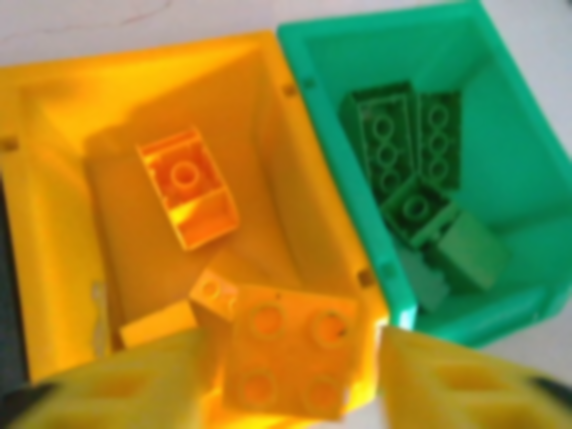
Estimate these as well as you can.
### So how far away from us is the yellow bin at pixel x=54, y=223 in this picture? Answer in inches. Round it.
5

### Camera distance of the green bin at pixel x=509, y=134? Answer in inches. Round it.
7

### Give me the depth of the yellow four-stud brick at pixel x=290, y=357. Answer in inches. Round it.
3

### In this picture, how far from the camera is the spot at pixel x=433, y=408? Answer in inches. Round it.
2

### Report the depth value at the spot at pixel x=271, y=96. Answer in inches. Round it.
6

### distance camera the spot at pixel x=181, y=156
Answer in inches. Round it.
7

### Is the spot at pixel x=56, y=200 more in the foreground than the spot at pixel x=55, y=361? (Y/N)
N

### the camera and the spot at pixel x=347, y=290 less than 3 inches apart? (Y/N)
N

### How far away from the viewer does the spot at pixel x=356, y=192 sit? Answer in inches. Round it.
6

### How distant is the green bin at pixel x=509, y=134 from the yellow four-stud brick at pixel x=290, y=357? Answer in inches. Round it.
7

